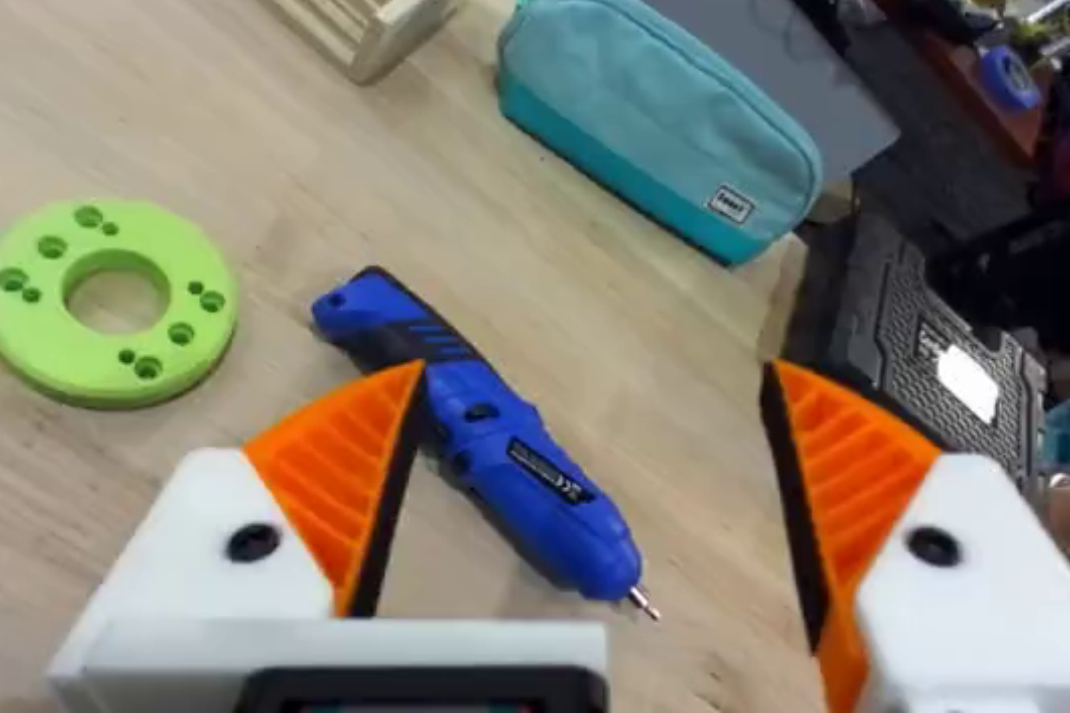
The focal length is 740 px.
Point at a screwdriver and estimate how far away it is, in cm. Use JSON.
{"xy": [480, 462], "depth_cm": 33.9}
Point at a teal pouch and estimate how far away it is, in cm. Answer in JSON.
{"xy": [651, 117], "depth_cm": 46.2}
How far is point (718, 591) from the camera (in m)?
0.43
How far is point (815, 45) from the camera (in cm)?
133.1
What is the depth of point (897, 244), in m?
0.56
